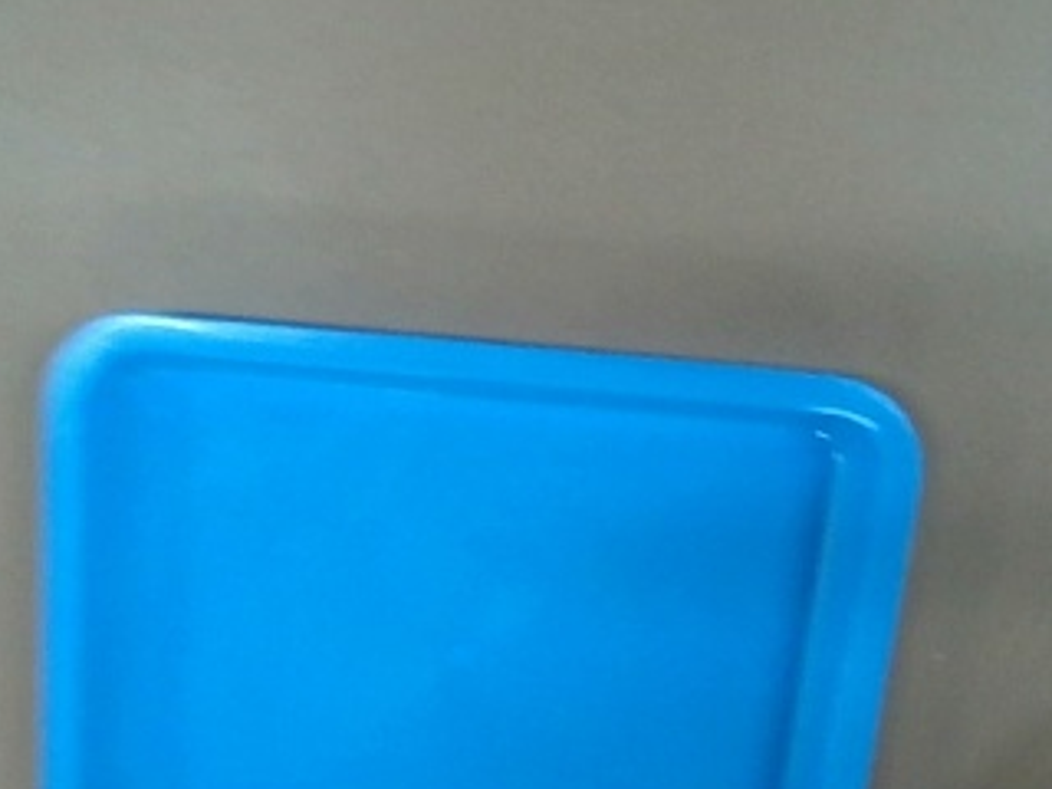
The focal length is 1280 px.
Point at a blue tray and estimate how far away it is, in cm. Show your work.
Pixel: (465, 659)
Endpoints: (44, 618), (879, 695)
Apparent size = √((879 − 44)² + (695 − 618)²) = 839 px
True size ≈ 33.3 cm
Depth = focal length × true size / apparent size = 1280 × 33.3 / 839 = 50.8 cm
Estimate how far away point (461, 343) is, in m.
0.474
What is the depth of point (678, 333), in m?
0.500
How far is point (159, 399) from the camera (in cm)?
50.7
